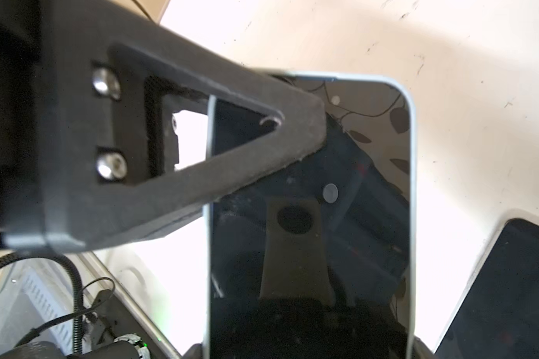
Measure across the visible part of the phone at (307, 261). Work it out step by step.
Real size ≈ 6.7 cm
Opposite edges: (210, 261), (410, 262)
Size in pixels = √((410 - 210)² + (262 - 261)²) = 200 px
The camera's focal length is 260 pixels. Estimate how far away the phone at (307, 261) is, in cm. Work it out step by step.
Distance = focal length · real size / size in pixels = 260 · 6.7 / 200 = 8.7 cm
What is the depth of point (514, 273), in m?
0.207
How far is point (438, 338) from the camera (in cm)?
22.8
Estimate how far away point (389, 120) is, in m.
0.093
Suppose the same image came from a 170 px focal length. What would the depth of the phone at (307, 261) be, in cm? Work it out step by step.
Distance = focal length · real size / size in pixels = 170 · 6.7 / 200 = 5.7 cm
